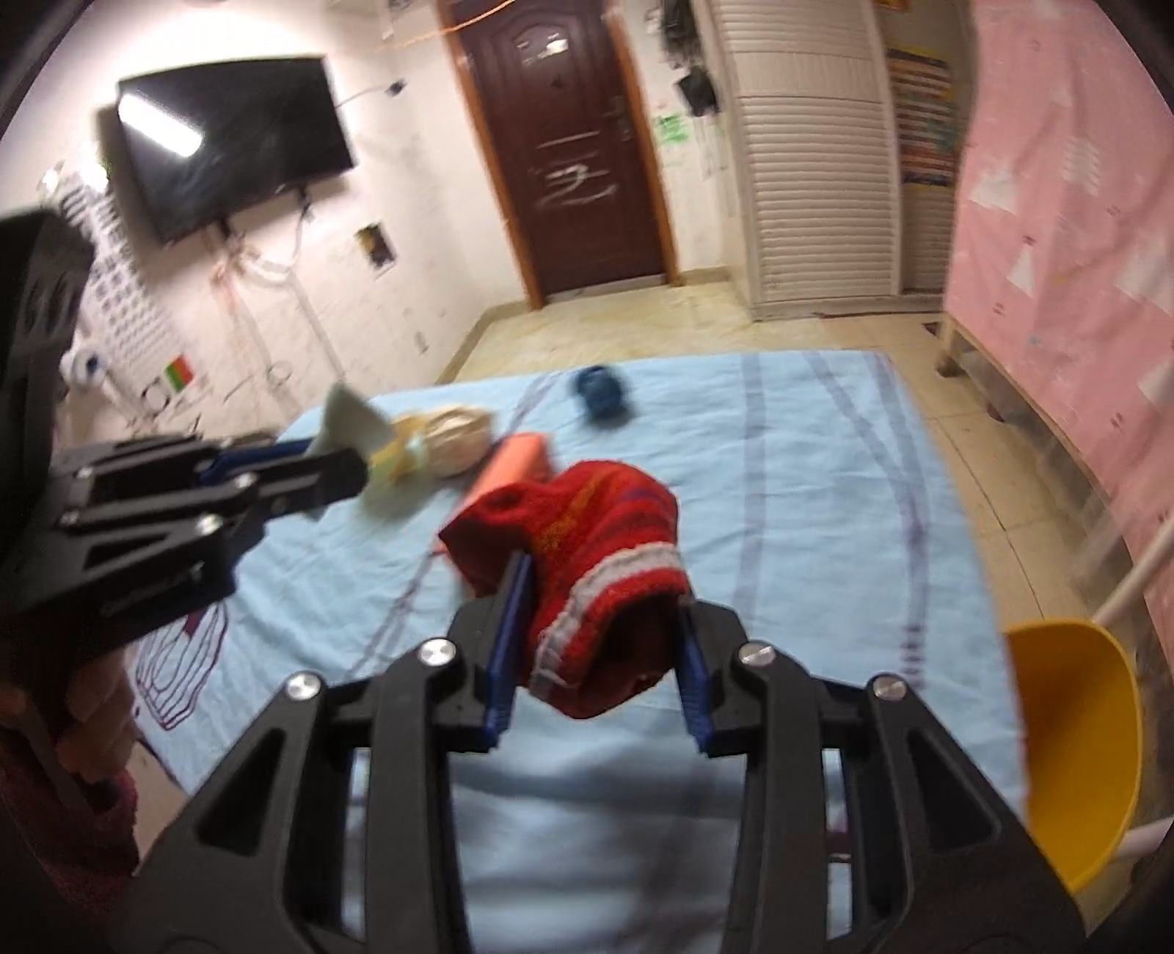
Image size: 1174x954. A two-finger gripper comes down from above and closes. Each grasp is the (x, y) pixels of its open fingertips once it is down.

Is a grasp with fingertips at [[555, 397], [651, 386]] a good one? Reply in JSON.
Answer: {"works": true}

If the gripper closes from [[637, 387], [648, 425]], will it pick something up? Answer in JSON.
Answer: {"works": false, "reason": "slips"}

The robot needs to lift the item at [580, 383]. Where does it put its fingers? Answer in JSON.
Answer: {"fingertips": [[558, 407], [646, 387]]}

